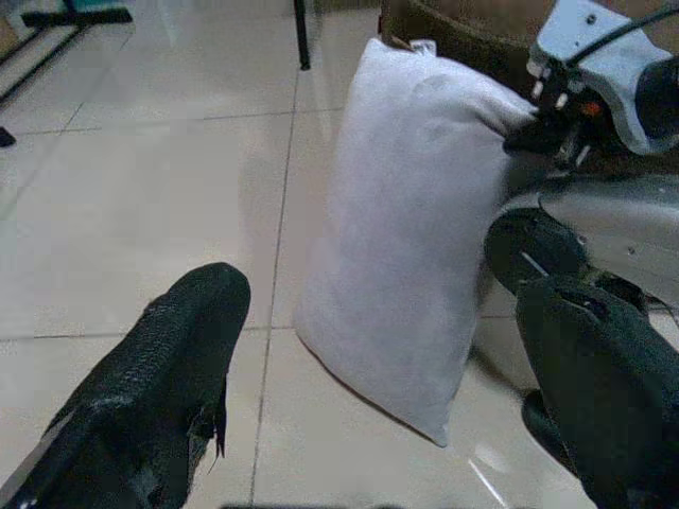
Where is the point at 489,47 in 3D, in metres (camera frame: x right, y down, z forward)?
(0.165, -0.232, 0.484)

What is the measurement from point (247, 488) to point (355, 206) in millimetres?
386

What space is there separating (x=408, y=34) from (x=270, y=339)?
48.1 cm

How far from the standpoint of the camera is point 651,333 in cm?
7.2

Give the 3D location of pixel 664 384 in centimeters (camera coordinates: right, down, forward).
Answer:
(4.7, 1.9, 6.3)

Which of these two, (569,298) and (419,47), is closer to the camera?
(569,298)

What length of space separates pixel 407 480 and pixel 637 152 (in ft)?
1.487

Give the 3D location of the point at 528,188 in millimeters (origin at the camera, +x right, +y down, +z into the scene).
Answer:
(171, -60, 397)

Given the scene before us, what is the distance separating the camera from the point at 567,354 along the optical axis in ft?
0.269

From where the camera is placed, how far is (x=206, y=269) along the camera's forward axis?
0.089m

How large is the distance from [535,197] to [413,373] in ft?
0.873

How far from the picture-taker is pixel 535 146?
1.266ft

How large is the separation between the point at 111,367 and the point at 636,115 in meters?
0.332

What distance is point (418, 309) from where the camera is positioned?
1.616 feet

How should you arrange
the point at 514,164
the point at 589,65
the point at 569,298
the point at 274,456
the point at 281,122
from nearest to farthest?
1. the point at 569,298
2. the point at 589,65
3. the point at 514,164
4. the point at 274,456
5. the point at 281,122

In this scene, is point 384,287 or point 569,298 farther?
point 384,287

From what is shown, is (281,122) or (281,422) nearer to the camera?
(281,422)

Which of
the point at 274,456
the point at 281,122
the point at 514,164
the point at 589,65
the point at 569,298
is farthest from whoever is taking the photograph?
the point at 281,122

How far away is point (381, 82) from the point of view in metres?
0.461

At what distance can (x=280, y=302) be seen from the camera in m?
0.747

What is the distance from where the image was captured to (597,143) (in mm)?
326

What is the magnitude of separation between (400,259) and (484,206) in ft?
0.349

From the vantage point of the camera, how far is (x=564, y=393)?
0.273 ft
